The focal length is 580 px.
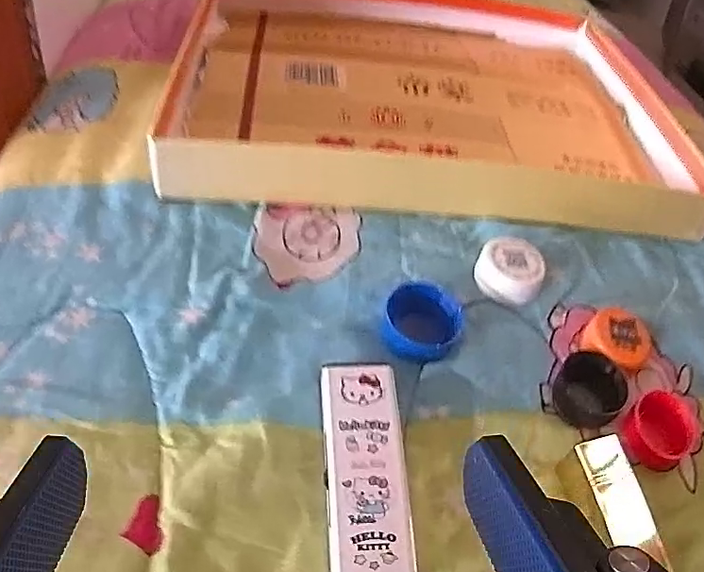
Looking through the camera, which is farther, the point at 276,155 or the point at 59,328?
the point at 276,155

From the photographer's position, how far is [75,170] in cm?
26.3

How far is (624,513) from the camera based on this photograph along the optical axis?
0.171m

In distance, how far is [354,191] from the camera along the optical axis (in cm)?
26.0

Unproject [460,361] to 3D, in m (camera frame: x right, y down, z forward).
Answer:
(0.042, 0.028, 0.220)

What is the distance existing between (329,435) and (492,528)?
0.290ft

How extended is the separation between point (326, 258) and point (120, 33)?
266 mm

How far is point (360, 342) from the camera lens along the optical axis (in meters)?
0.219

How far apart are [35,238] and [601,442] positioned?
0.810ft

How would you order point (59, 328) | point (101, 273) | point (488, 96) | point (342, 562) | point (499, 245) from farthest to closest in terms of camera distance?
1. point (488, 96)
2. point (499, 245)
3. point (101, 273)
4. point (59, 328)
5. point (342, 562)

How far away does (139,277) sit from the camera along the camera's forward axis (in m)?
0.225

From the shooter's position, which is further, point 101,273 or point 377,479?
point 101,273

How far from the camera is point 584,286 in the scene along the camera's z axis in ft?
0.835

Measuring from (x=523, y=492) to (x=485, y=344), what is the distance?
0.440ft

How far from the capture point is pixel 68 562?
5.81 inches

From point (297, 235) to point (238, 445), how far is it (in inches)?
3.97

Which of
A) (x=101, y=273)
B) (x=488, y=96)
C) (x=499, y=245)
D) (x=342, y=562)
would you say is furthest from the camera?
(x=488, y=96)

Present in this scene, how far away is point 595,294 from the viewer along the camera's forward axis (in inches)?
9.94

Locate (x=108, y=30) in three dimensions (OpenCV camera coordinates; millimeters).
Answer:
(-177, -192, 377)

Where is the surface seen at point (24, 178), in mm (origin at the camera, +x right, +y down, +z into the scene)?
(-164, -55, 257)

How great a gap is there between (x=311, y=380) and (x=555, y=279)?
12.3cm

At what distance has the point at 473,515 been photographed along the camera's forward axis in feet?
0.367
